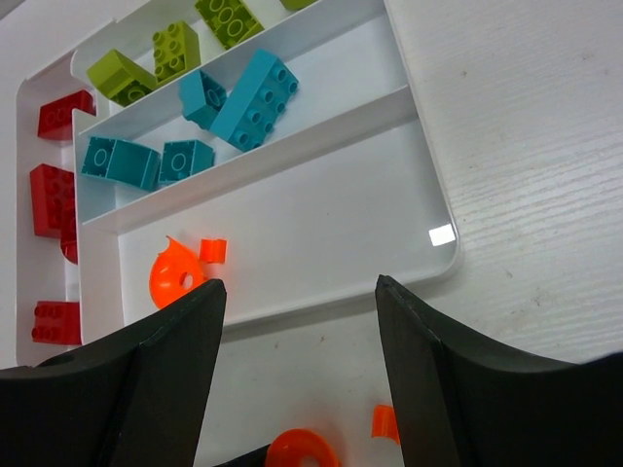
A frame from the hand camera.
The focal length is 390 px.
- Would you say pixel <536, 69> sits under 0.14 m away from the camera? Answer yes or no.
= No.
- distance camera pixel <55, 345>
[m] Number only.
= 0.323
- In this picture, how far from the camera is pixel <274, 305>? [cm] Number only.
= 25.4
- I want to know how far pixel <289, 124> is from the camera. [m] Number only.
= 0.269
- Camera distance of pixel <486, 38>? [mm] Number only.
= 224
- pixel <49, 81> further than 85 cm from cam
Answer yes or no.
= No.
